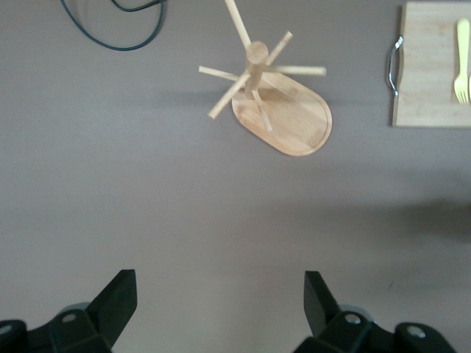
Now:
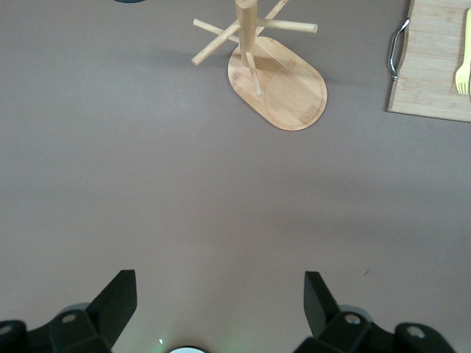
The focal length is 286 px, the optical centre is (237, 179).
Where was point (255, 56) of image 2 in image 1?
[259, 90]
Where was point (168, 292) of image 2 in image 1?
[195, 327]
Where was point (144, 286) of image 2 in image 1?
[171, 324]
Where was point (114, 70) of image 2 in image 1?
[120, 116]
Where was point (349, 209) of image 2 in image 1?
[366, 225]
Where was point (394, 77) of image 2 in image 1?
[395, 93]
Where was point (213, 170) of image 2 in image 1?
[227, 203]
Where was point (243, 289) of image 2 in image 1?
[270, 316]
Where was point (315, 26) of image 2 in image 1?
[323, 69]
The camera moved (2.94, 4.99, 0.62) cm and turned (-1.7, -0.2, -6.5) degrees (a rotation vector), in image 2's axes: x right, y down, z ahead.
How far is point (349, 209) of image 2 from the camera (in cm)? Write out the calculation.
Same point in image 1: (366, 225)
Lens distortion: small
Corrected for the turn = (366, 225) rotated by (1.7, 0.2, 6.5) degrees = (361, 231)
Shift in y = 231 - 209 = 22 px
Pixels from centre = 231 - 179 = 52 px
Depth = (focal length · move down - pixels from centre · move ahead) / shift = (286 · 4.99 - 52 · 0.62) / 22 = (1427.14 - 32.24) / 22 = 1394.9 / 22 = 63.4 cm
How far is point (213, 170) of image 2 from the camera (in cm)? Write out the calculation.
Same point in image 1: (227, 203)
Lens distortion: small
Corrected for the turn = (227, 203) rotated by (1.7, 0.2, 6.5) degrees = (226, 193)
Shift in y = 193 - 170 = 23 px
Pixels from centre = 193 - 179 = 14 px
Depth = (focal length · move down - pixels from centre · move ahead) / shift = (286 · 4.99 - 14 · 0.62) / 23 = (1427.14 - 8.68) / 23 = 1418.46 / 23 = 61.7 cm
